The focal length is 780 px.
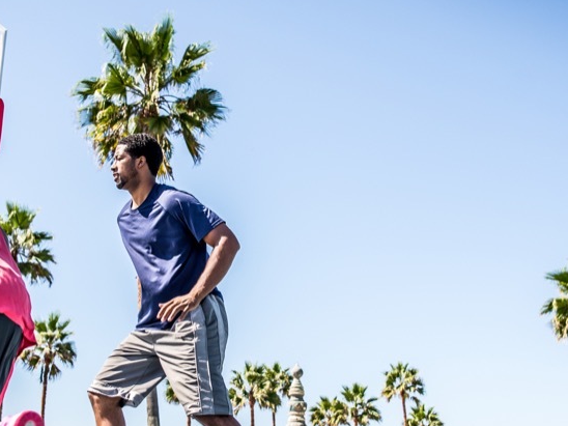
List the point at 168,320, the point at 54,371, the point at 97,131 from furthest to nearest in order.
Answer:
the point at 54,371 → the point at 97,131 → the point at 168,320

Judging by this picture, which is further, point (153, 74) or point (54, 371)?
point (54, 371)

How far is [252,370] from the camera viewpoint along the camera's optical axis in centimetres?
5667

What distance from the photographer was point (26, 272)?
25.6 metres

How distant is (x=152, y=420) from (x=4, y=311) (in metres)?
14.0

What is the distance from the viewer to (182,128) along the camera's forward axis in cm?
1974

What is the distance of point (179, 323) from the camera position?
157 inches

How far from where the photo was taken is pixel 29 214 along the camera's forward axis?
2574 cm

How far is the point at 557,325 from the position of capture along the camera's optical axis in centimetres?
3321

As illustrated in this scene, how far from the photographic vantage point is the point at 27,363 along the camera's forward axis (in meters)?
36.6

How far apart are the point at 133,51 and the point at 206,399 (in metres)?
16.9

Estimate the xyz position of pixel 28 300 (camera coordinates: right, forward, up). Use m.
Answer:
(-1.19, 3.55, -0.40)

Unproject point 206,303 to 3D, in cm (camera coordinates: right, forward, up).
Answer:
(-41, 411, -48)

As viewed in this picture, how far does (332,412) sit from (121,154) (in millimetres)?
63239

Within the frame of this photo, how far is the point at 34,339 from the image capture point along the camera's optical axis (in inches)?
150

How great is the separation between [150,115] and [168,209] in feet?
51.4

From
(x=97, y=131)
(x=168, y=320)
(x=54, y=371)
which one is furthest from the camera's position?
(x=54, y=371)

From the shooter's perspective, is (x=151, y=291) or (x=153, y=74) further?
(x=153, y=74)

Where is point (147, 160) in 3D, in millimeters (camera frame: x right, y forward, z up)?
(-787, 4515, 301)

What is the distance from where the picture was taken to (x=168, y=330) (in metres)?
4.05

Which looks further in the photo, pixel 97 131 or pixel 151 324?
pixel 97 131

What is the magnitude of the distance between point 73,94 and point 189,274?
1708 cm

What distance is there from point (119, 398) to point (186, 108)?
16133 millimetres
